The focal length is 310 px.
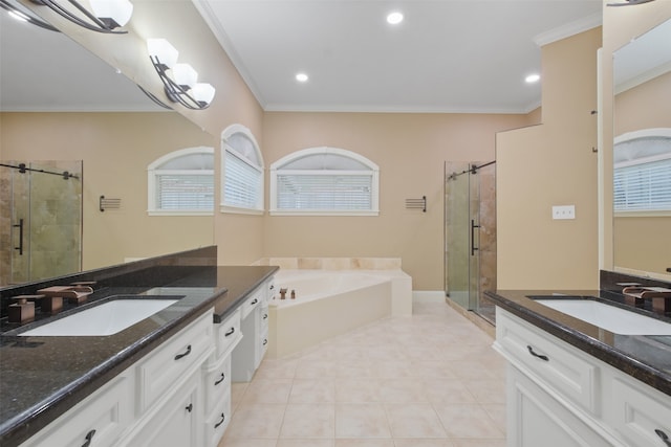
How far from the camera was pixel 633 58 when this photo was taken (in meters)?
1.49

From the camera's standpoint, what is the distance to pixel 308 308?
294 cm

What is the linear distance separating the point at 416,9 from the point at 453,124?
2.38m

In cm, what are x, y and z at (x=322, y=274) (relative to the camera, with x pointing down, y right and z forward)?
(69, -18, 423)

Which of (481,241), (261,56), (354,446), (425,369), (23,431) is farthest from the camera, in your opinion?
(481,241)

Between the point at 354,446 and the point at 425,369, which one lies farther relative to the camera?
the point at 425,369

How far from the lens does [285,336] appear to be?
2756 mm

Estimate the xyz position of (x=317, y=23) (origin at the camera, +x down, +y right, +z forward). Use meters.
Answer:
(-1.71, -0.16, 2.69)

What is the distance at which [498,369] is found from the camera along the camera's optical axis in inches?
99.6

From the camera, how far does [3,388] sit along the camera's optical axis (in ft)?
1.90

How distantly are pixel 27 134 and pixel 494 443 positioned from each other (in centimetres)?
250

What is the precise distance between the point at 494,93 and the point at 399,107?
1.23 m

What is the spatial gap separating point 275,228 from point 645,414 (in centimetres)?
420

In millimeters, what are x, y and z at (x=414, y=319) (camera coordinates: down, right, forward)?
(1172, 962, 3820)

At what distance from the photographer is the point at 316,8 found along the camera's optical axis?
2504 mm

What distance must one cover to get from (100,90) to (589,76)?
3.55m

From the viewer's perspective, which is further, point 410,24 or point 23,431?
point 410,24

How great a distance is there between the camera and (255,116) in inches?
163

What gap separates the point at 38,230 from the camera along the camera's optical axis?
1115 millimetres

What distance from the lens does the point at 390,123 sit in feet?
15.2

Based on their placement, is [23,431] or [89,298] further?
[89,298]

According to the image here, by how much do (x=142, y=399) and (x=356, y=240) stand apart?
386 cm

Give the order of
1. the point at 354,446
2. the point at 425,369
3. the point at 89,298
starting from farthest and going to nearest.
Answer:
the point at 425,369
the point at 354,446
the point at 89,298
